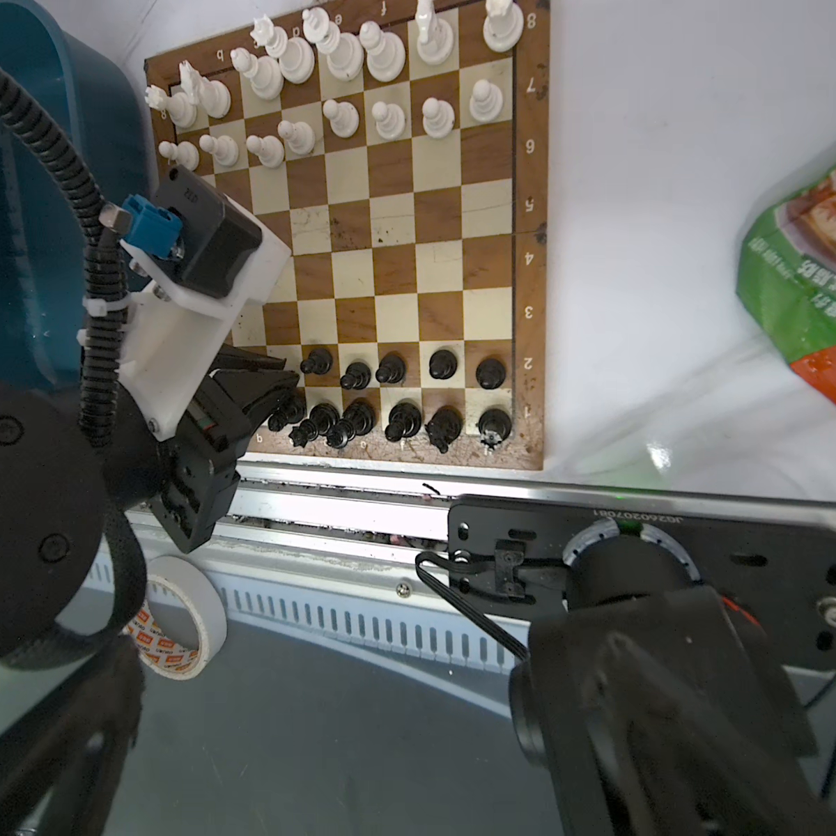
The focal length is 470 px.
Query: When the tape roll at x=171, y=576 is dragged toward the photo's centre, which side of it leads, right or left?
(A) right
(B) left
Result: A
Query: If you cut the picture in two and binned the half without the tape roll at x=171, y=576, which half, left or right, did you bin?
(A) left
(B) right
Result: B
